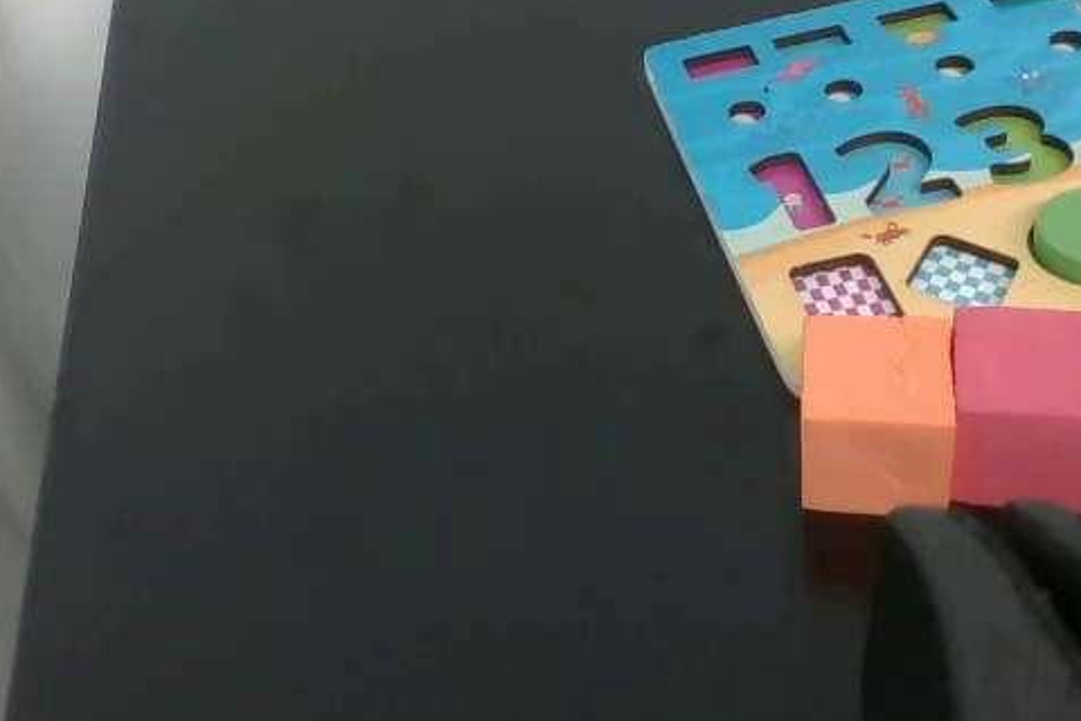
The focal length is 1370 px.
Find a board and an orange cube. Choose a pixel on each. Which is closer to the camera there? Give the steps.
Board: pixel (874, 143), depth ~ 43.3 cm
Orange cube: pixel (874, 372), depth ~ 32.4 cm
Depths: 32.4 < 43.3
Closer: orange cube
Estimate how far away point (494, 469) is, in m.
0.355
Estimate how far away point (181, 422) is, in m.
0.386
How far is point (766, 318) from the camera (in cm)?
38.0
